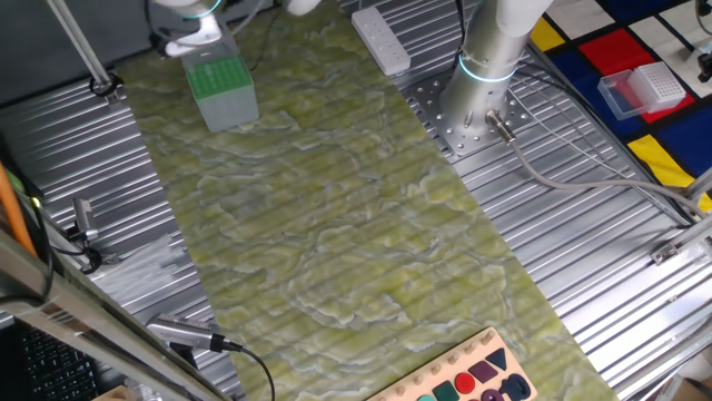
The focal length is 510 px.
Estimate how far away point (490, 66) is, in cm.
104.1
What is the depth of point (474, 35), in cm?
101.1
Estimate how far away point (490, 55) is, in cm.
101.6
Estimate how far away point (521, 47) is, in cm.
101.3
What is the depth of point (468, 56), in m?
1.056
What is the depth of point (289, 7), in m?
0.691
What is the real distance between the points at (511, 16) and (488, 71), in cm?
15.4
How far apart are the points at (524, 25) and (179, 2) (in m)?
0.627
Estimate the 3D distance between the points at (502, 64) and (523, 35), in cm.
7.3
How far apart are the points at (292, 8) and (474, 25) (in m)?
0.455
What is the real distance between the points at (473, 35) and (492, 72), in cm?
9.1
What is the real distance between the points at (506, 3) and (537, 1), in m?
0.061
